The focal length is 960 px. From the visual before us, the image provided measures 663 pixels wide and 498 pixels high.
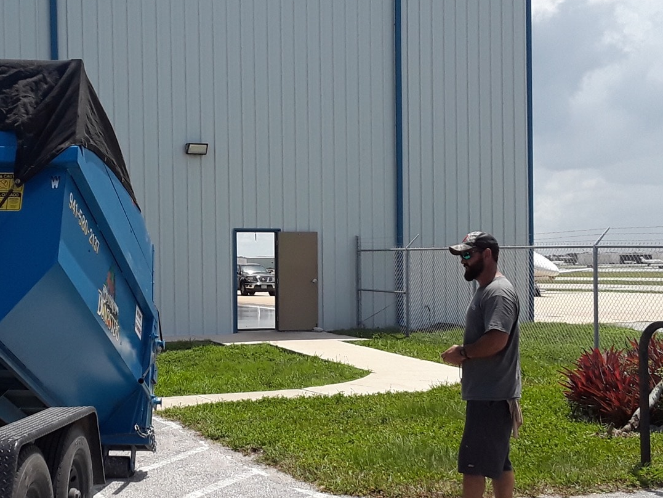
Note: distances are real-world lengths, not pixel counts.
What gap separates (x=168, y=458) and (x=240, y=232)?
12826 millimetres

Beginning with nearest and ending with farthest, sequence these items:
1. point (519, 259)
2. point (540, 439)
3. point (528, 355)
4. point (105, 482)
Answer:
point (105, 482)
point (540, 439)
point (528, 355)
point (519, 259)

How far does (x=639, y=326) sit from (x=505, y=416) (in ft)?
53.2

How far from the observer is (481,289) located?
19.4 ft

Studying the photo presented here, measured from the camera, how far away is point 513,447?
8.93 meters

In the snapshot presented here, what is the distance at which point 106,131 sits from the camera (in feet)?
20.5

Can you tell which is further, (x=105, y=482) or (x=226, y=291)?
(x=226, y=291)

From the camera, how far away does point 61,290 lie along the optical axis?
17.6ft

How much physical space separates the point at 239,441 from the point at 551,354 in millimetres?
8944

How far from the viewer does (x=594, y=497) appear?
24.3 feet

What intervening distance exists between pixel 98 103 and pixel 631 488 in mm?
4945

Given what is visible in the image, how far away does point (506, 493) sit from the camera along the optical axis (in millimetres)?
5940

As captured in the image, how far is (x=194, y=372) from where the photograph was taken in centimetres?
1467

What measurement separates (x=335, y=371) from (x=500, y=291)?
920cm

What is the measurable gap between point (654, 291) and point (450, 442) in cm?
865

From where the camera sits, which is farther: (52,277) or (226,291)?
(226,291)

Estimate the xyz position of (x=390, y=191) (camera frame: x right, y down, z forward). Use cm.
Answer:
(137, -135, 2298)

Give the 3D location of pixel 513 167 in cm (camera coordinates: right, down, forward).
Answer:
(445, -202, 2432)

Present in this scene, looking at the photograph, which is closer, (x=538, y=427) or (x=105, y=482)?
(x=105, y=482)

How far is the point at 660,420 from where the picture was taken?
10.2 metres

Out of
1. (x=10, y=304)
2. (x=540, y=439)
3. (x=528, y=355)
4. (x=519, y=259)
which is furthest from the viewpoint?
(x=519, y=259)

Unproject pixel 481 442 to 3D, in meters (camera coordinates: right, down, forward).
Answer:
(0.88, 1.15, 5.88)

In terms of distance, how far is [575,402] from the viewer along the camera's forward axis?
10.7 metres
